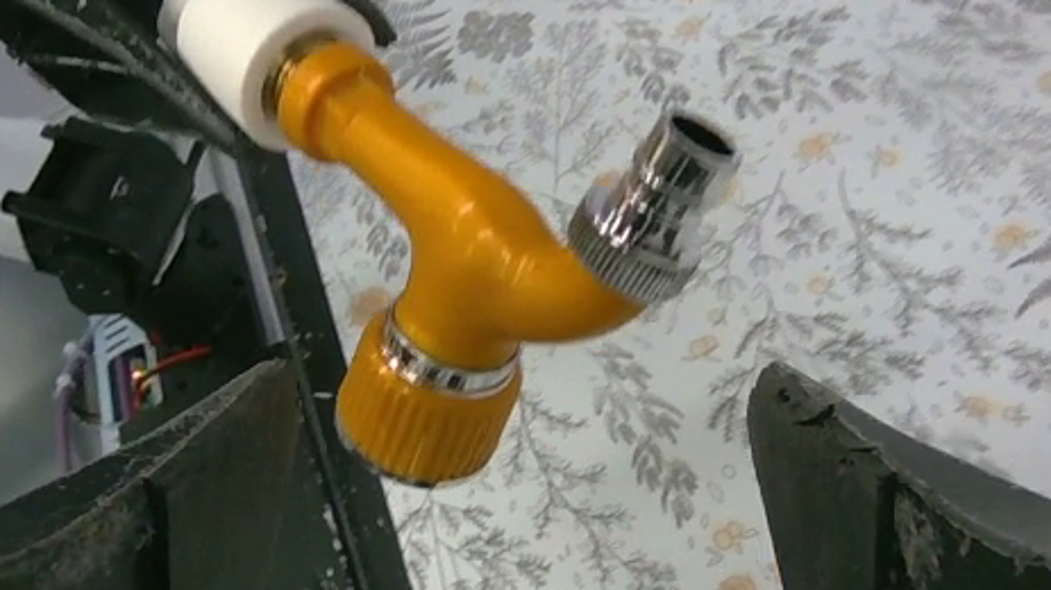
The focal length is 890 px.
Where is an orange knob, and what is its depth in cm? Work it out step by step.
Location: (430, 423)
Endpoints: (346, 378), (501, 437)
Size in pixels = sqrt((501 - 346)^2 + (437 - 378)^2) = 166 px
Actual size: about 3.5 cm
Distance = focal length * actual size / size in pixels = 890 * 3.5 / 166 = 18.8 cm
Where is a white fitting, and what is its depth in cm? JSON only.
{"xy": [232, 14], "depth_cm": 19.6}
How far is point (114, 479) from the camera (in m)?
0.095
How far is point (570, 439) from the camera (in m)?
0.452
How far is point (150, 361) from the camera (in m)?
0.568
